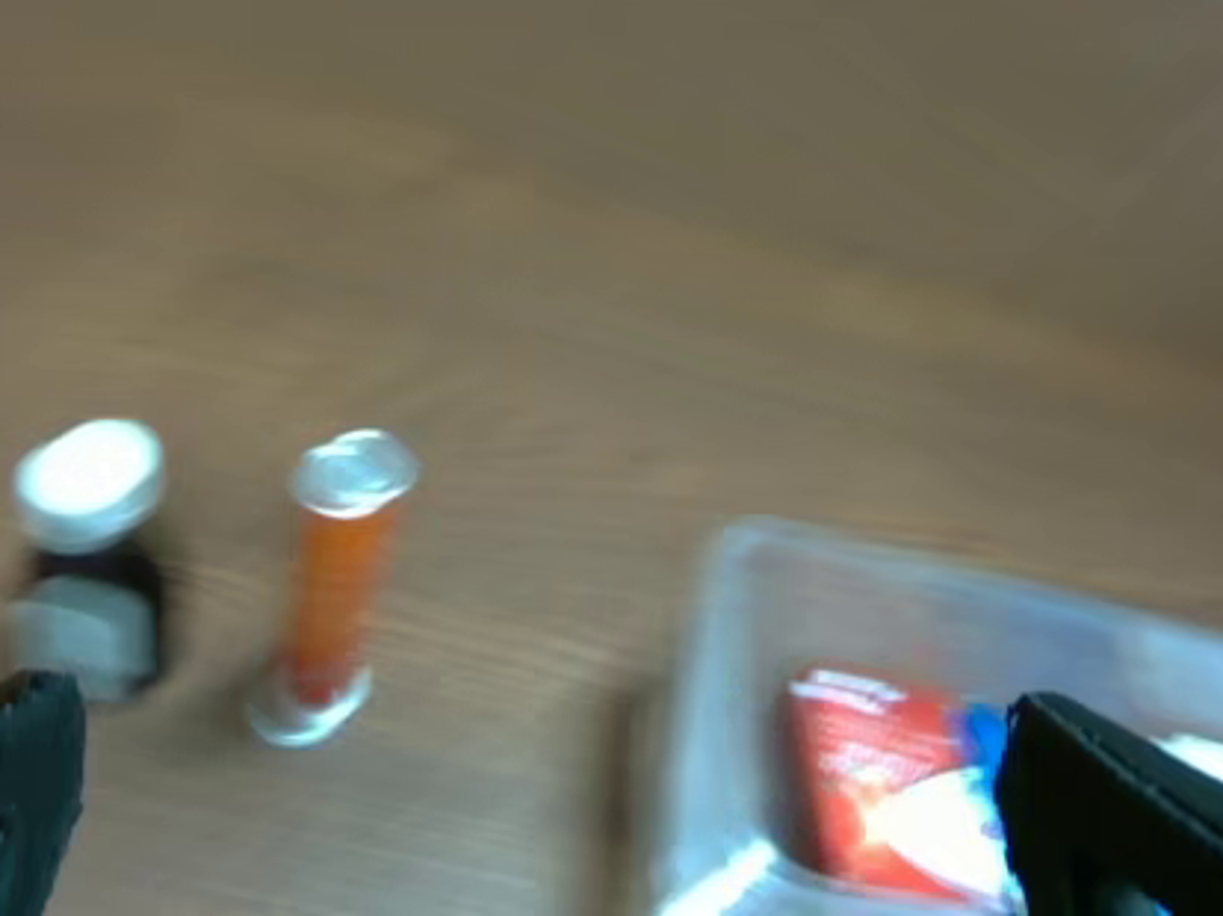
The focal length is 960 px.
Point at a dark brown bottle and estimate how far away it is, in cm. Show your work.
Position in the image: (93, 477)
Edge pixels: (31, 559), (158, 559)
Size in the image = 158 − 31 = 127 px
Real size ≈ 4.1 cm
Depth = focal length × real size ÷ size in the image = 960 × 4.1 ÷ 127 = 31.0 cm
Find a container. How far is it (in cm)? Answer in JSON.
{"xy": [813, 595], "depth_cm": 36.1}
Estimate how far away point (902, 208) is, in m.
0.675
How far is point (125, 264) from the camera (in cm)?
50.6
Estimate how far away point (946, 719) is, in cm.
39.4
